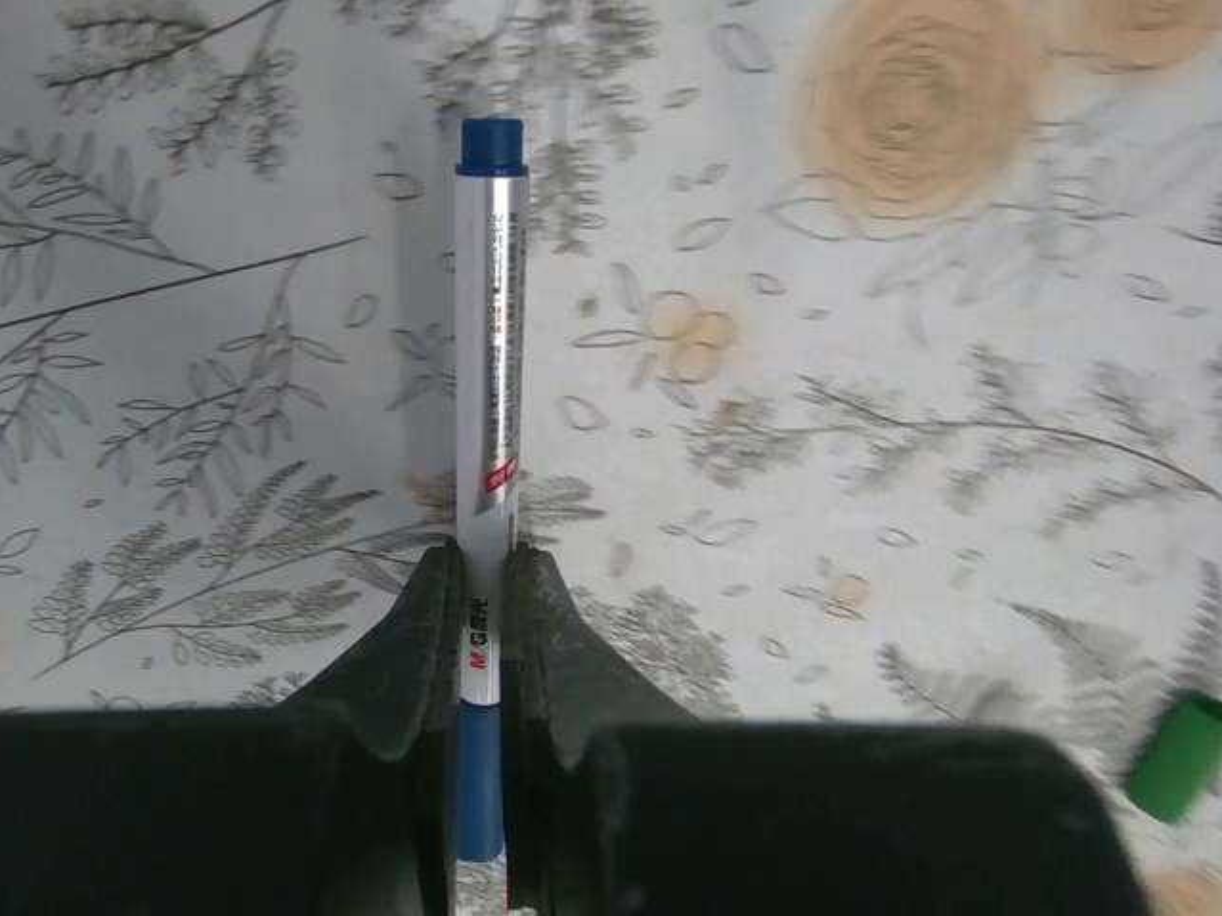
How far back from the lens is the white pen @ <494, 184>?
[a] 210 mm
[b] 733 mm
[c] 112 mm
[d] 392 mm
c
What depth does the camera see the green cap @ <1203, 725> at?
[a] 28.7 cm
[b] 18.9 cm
b
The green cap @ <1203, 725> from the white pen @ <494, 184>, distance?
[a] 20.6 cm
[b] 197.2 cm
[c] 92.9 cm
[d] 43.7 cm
a
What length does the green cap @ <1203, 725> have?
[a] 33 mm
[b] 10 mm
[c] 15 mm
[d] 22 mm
a
